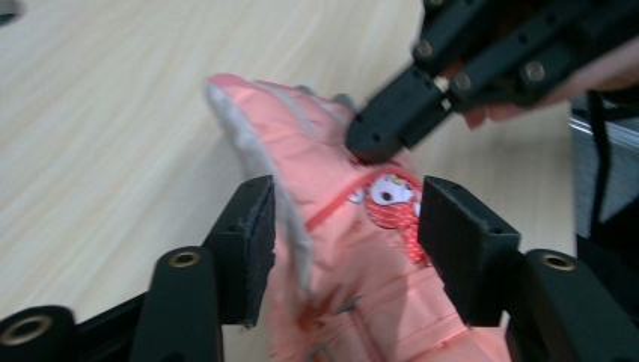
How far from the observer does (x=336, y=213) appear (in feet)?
0.42

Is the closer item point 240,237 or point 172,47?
point 240,237

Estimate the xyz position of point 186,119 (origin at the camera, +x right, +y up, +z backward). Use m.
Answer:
(-0.104, 0.048, -0.253)

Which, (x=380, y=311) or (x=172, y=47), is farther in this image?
(x=172, y=47)

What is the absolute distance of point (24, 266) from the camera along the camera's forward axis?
19.0 cm

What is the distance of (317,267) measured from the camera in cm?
12.1

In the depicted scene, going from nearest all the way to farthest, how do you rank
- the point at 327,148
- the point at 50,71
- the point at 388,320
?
the point at 388,320 < the point at 327,148 < the point at 50,71

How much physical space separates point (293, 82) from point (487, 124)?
17.5 centimetres

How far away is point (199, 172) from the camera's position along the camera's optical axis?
0.23 metres

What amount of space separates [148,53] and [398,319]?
0.29m

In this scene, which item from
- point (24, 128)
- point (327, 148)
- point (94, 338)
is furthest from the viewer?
point (24, 128)

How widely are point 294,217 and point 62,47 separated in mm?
287

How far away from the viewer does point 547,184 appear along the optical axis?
0.859 ft

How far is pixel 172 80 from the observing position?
27.1cm

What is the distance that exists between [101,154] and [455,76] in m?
0.23

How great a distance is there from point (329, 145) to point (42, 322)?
0.11m

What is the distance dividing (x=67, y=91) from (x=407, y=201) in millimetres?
274

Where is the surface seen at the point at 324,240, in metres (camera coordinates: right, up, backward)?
(0.002, -0.022, -0.123)

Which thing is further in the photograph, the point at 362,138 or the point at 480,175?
the point at 480,175

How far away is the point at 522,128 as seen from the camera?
0.944 ft

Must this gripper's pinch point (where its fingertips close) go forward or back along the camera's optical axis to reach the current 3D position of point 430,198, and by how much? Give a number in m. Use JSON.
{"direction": "back", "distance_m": 0.019}

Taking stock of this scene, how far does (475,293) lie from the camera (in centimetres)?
7.4

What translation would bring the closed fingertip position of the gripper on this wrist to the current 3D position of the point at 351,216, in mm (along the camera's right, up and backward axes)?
(3, -6, -16)

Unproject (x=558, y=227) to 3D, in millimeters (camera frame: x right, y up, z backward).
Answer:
(179, -34, -243)

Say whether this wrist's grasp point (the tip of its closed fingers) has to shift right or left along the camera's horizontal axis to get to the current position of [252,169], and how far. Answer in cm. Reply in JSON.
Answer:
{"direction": "left", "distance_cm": 3.9}

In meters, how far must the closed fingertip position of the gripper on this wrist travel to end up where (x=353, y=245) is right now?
0.02

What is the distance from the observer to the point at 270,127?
0.14 metres
